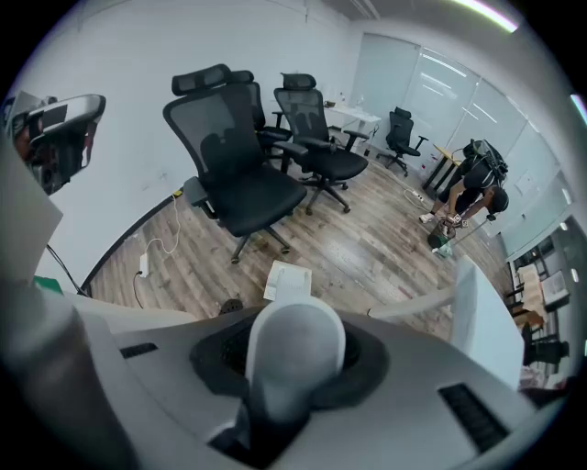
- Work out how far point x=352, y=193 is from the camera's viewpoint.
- 147.1 centimeters
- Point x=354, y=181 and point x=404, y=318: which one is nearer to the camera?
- point x=404, y=318
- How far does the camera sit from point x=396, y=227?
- 125.9 centimeters
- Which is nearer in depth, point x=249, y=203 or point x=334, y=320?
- point x=334, y=320
